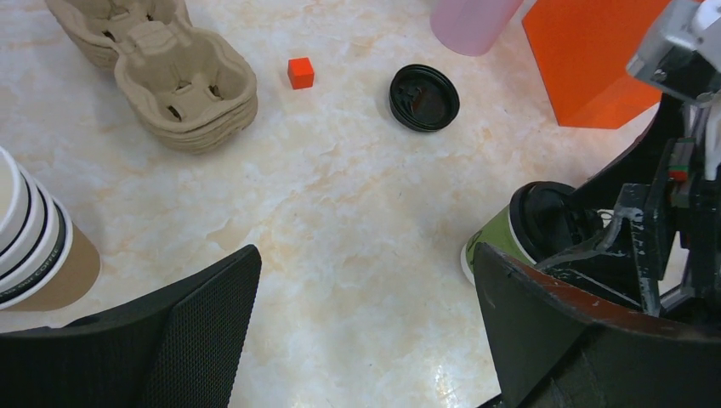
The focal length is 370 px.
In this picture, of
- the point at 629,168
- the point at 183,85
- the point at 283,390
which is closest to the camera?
the point at 629,168

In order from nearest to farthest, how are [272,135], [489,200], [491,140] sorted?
1. [272,135]
2. [489,200]
3. [491,140]

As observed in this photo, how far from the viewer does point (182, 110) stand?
36.1 centimetres

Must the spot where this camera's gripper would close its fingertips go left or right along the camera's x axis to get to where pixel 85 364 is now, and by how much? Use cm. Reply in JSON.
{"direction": "left", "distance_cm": 4.4}

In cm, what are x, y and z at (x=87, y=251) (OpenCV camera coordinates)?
(-22.5, 3.8, 29.3)

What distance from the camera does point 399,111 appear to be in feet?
1.474

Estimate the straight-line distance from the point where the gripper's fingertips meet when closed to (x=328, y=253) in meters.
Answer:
0.238

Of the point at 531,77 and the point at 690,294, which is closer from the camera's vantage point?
the point at 690,294

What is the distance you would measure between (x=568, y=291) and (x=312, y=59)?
45.3 centimetres

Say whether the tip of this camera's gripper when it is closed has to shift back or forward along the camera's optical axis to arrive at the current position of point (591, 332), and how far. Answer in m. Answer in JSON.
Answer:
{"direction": "back", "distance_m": 0.078}

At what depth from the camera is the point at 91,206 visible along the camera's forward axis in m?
0.344

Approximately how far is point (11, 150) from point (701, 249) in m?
0.541

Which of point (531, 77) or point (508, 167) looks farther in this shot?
point (531, 77)

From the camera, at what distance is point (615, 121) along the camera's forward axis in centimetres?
54.1

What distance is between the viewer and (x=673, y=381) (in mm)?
54

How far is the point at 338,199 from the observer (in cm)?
40.8

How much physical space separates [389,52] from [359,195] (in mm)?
230

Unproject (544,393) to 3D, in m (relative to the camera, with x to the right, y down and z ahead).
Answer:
(0.044, 0.047, 0.090)

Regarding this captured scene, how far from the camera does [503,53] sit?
571 mm

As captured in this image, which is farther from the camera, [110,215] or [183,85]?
[183,85]

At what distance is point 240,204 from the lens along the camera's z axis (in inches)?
14.93

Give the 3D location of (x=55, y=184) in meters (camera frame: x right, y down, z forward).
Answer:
(-0.294, -0.019, 0.344)

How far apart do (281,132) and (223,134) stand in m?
0.083

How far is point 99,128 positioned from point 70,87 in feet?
0.196

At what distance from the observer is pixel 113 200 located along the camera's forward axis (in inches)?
13.80

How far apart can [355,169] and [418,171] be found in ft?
0.257

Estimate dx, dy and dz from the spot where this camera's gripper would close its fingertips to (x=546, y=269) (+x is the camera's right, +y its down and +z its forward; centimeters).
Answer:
(12.8, 2.7, 11.1)
